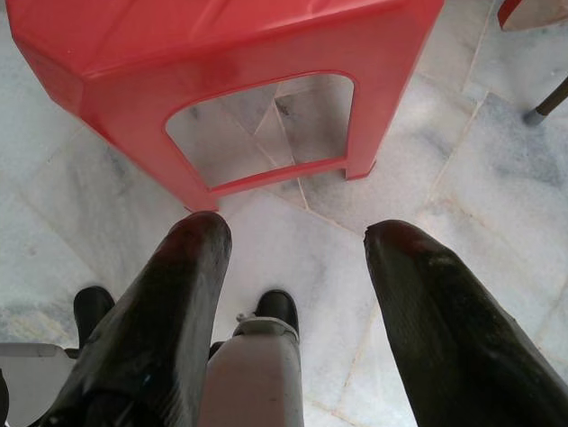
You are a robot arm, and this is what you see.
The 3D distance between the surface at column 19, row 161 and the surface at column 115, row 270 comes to 11 inches.
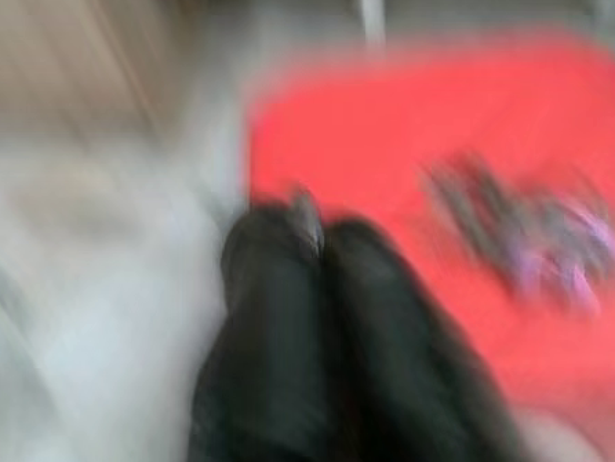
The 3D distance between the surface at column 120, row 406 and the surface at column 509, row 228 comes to 26 inches.
